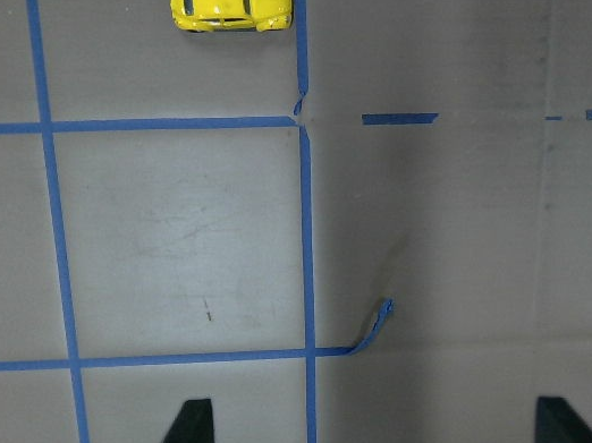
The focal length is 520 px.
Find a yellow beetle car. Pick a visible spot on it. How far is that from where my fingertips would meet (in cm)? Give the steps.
Where the fingertips would meet: at (376, 402), depth ≈ 16.0 cm
Yellow beetle car: at (205, 2), depth ≈ 44.6 cm
Forward = object depth - fingertip depth = 44.6 - 16.0 = 28.6 cm
Right of the fingertips ≈ -12.4 cm
Down from the fingertips ≈ -23.6 cm
Straight-line distance = √(forward² + right² + down²) = √(28.6² + (-12.4)² + (-23.6)²) = 39.1 cm
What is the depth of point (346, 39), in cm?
49.7
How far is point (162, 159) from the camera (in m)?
0.506
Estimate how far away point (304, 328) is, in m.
0.549
